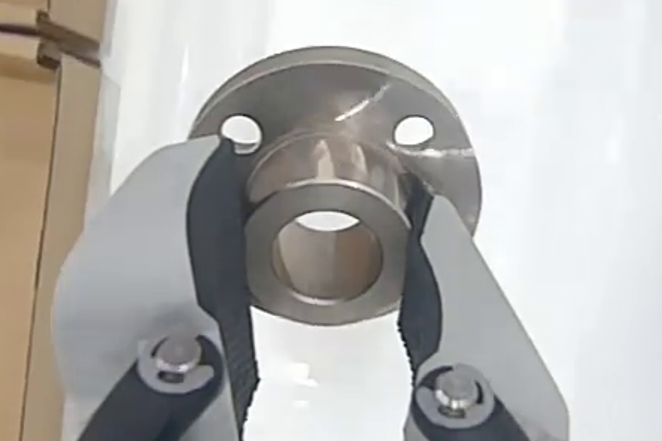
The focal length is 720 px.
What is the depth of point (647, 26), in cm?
32.9
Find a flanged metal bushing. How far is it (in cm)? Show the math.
Position in the image: (342, 134)
Endpoints: (247, 215), (466, 136)
Size in pixels = √((466 − 247)² + (215 − 136)²) = 233 px
True size ≈ 4.1 cm
Depth = focal length × true size ÷ size in pixels = 720 × 4.1 ÷ 233 = 12.7 cm
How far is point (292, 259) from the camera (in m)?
0.136
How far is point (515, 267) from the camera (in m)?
0.342
